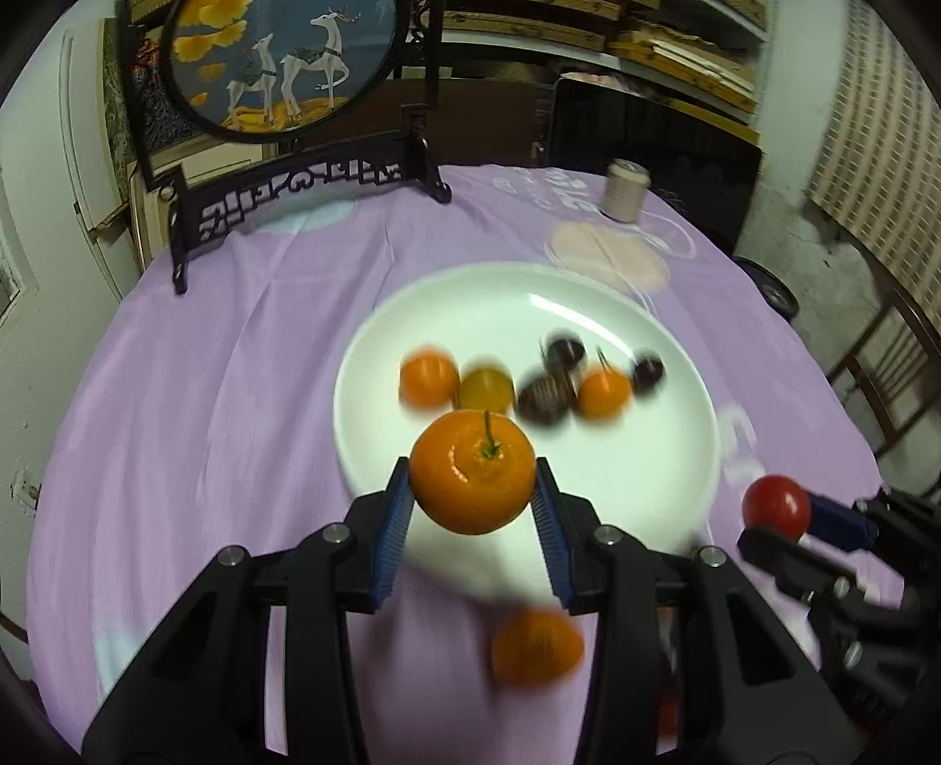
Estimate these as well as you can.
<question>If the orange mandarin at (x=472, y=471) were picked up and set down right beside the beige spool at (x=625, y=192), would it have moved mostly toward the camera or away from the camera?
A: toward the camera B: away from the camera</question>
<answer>B</answer>
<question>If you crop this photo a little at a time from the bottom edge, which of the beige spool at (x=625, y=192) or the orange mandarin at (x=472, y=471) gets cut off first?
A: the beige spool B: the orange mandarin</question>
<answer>B</answer>
